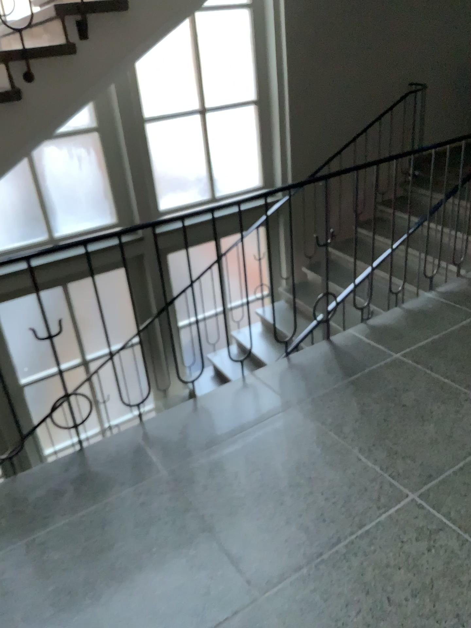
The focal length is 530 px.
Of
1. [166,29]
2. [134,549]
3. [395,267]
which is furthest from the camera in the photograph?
[395,267]

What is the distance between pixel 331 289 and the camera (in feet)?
9.45

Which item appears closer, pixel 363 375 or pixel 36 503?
pixel 36 503

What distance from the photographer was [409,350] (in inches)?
110

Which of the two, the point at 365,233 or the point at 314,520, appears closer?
the point at 314,520

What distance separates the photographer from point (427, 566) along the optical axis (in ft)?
5.44

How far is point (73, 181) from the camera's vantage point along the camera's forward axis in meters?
4.63

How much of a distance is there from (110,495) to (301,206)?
5.21 ft

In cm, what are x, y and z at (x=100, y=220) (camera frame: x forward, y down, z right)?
(487, -80, -123)

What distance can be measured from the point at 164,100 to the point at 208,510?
385 cm

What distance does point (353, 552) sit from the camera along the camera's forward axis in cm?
173

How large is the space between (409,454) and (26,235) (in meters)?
3.67

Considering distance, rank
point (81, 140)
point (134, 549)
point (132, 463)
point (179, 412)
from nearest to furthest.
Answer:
point (134, 549), point (132, 463), point (179, 412), point (81, 140)

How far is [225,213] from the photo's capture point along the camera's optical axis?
2.36 meters

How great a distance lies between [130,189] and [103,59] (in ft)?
7.39

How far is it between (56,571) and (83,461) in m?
0.54

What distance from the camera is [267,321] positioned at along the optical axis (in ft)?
9.00

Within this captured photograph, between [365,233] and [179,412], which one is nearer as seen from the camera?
[179,412]

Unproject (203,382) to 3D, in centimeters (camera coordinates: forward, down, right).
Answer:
(265, 38, -15)

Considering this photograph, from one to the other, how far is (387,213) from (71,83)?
1769mm

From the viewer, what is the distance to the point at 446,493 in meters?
1.91

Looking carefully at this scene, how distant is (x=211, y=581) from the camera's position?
1.69m

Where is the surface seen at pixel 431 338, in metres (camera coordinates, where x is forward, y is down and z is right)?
(2.87, 0.17, 1.07)
